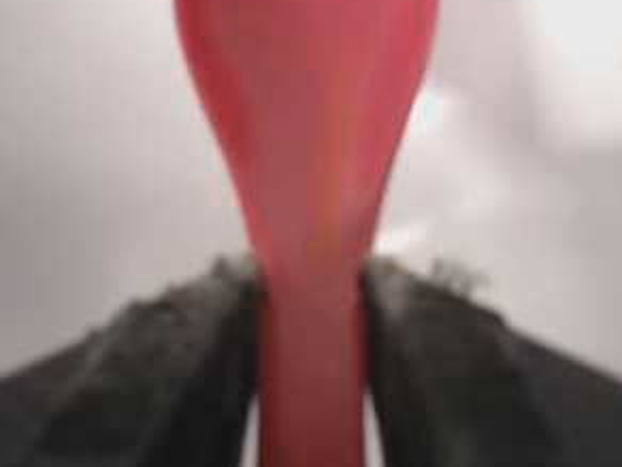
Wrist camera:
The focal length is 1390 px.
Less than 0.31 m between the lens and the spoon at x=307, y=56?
Yes
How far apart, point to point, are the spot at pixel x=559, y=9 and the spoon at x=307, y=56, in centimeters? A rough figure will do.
5 cm
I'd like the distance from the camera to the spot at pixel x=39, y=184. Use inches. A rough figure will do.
9 in
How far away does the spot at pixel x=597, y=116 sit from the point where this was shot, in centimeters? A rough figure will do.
21 cm
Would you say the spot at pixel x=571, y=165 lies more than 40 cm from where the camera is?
No
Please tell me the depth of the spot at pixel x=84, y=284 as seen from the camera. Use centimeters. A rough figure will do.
23 cm
